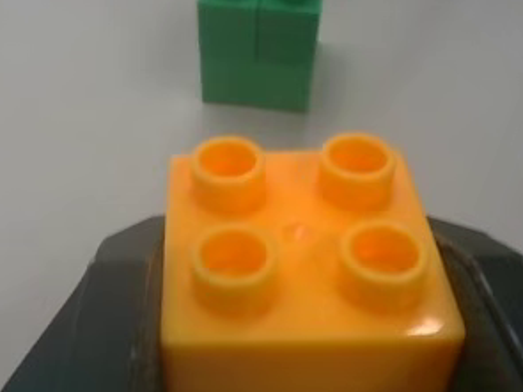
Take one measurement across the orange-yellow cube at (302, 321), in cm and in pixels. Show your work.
Actual size ≈ 3.1 cm
Edges: (161, 324), (459, 319)
Size in the image = √((459 - 161)² + (324 - 319)²) = 298 px
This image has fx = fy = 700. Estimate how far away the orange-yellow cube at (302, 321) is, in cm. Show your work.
Distance from the camera = focal length · actual size / size in the image = 700 · 3.1 / 298 = 7.3 cm
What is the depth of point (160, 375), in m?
0.073
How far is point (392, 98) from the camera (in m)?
0.201
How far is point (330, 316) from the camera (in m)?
0.072
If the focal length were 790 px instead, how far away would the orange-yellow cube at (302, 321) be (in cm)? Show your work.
Distance from the camera = focal length · actual size / size in the image = 790 · 3.1 / 298 = 8.2 cm
